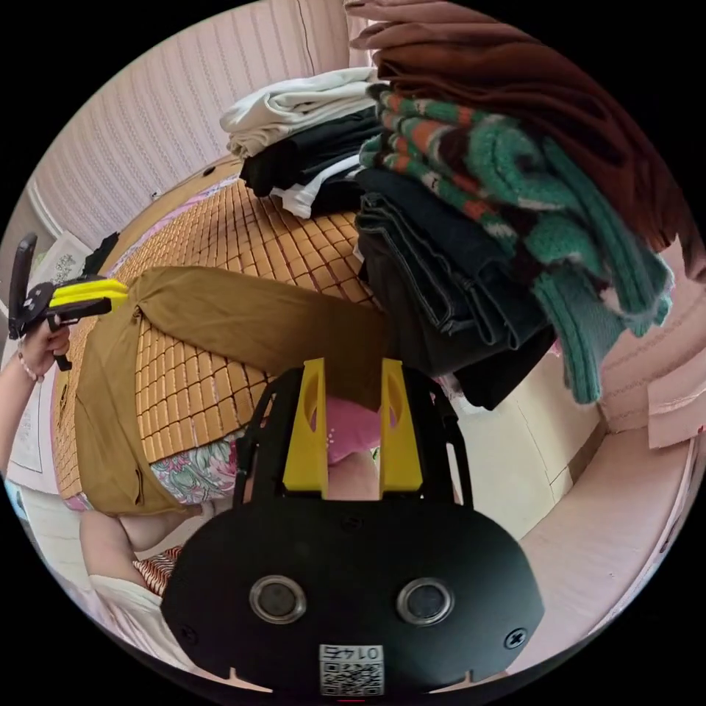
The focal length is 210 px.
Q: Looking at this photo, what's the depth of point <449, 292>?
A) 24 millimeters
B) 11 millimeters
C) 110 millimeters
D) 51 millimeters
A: C)
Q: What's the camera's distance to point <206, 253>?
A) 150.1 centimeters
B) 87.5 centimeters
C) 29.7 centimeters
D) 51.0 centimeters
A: C)
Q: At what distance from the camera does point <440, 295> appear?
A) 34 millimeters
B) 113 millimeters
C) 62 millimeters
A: B)
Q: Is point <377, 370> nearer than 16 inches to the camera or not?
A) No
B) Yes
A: B)
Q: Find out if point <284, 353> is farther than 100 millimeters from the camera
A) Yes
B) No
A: A)
